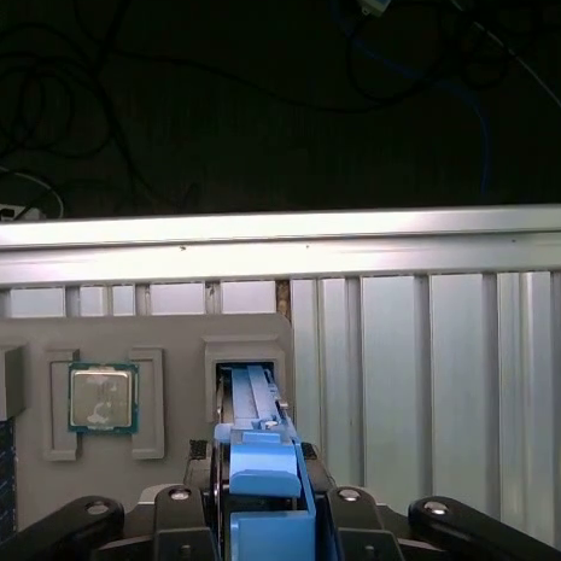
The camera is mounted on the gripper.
Q1. If I poke the right side of the disk at (251, 398), as seen in the image, does it move closer to the CPU at (103, 398)?
A1. yes

Q2. After the wrist spins the camera half a turn around its viewing axis, where would the CPU at (103, 398) be relative to the disk at (251, 398): right or left?
A2. right

